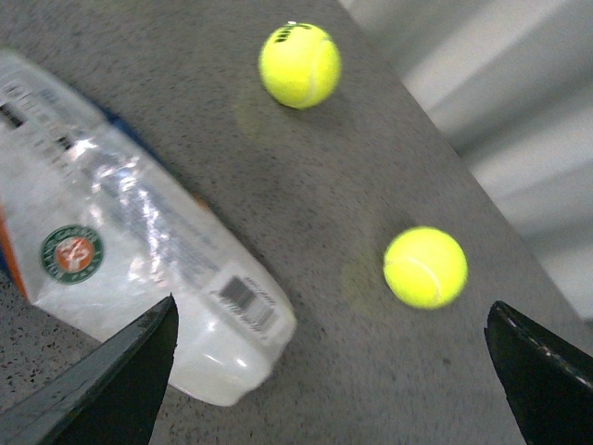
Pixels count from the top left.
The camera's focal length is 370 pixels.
- deeper object, the spot at pixel (x=120, y=375) vs the spot at pixel (x=574, y=22): spot at pixel (x=574, y=22)
- camera range to the spot at pixel (x=106, y=51) (mm): 275
- larger camera distance the spot at pixel (x=249, y=275) or the spot at pixel (x=432, y=302): spot at pixel (x=432, y=302)
- the spot at pixel (x=568, y=398) camera depth (mm): 74
- the spot at pixel (x=151, y=313) observed depth (mm): 91
